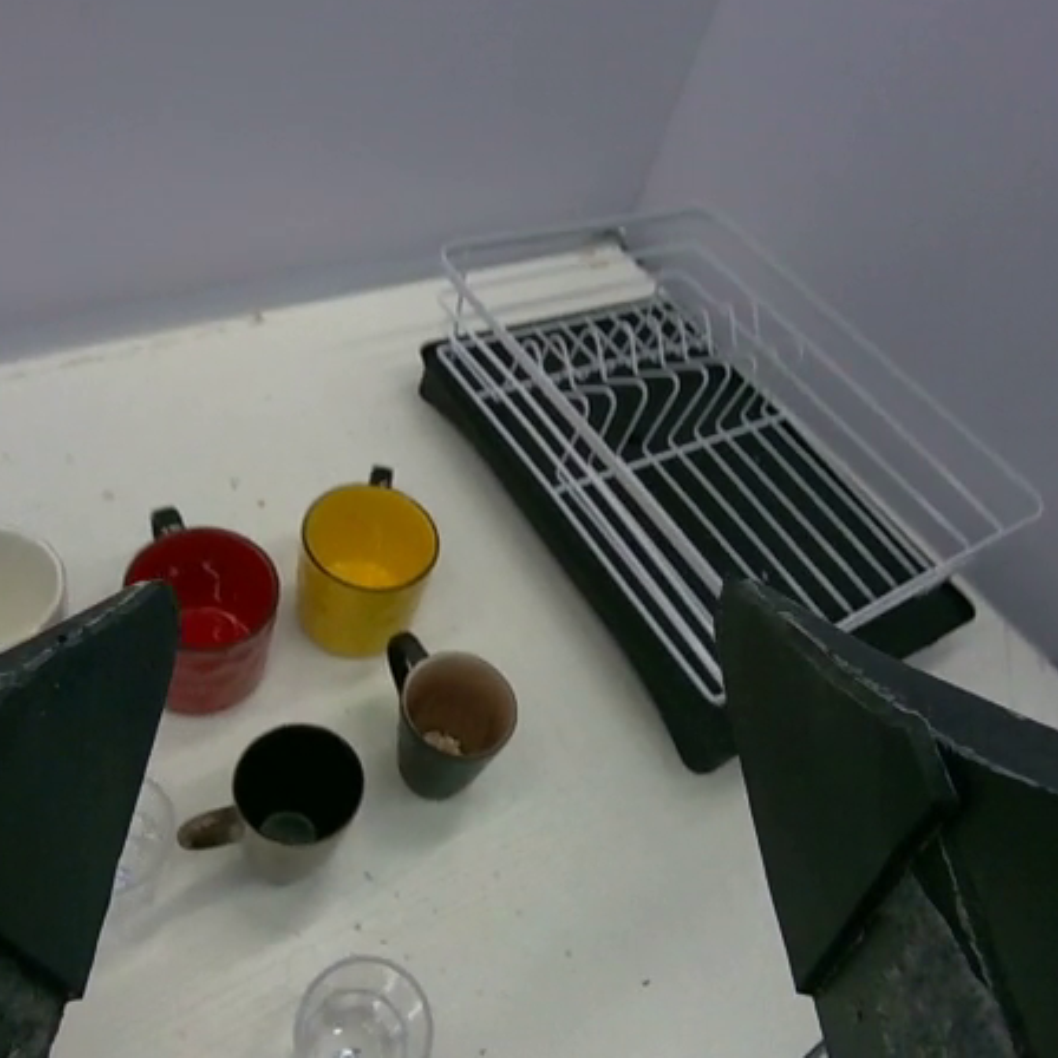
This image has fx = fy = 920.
Suppose the picture is drawn on a screen starting at its bottom row. Which shows up first, the yellow cup at (367, 560) or the brown cup at (456, 726)?
The brown cup.

Cropping in from just one edge, from which edge, top or bottom, would the yellow cup at (367, 560) survive longer than the brown cup at (456, 726)?
Bottom.

